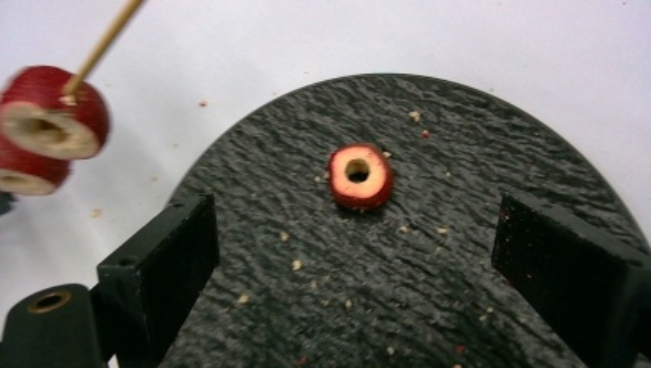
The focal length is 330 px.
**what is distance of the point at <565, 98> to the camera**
17.0 cm.

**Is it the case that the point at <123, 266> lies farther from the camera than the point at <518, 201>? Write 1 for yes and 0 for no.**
0

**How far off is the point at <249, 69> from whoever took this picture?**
21.8 cm.

